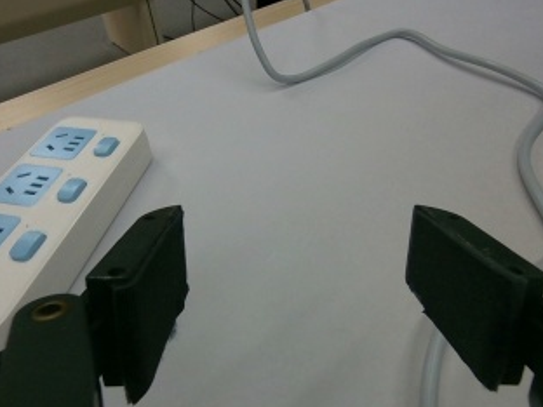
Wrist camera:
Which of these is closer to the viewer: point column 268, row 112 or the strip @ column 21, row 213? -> The strip @ column 21, row 213
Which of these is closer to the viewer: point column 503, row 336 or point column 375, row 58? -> Point column 503, row 336
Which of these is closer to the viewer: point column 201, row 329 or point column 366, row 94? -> Point column 201, row 329
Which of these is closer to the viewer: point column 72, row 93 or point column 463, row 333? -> Point column 463, row 333
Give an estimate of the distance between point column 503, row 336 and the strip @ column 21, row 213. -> Approximately 235 millimeters
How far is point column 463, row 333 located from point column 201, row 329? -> Approximately 142 millimeters
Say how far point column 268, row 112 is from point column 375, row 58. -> Approximately 147 millimeters
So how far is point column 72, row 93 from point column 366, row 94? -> Approximately 307 millimeters
